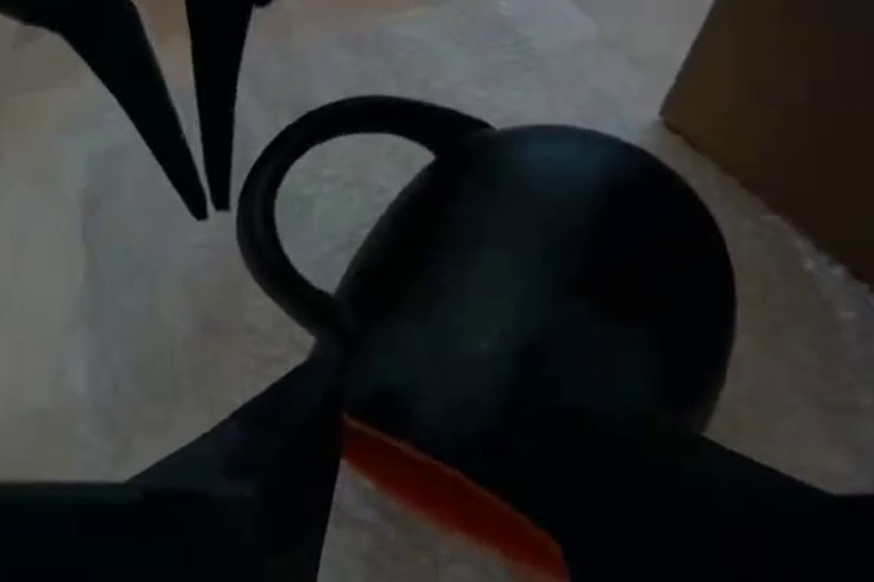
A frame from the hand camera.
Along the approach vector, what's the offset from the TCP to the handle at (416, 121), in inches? 2.9
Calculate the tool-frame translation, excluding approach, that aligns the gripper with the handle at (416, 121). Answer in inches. 0.1 to the right / 1.7 up
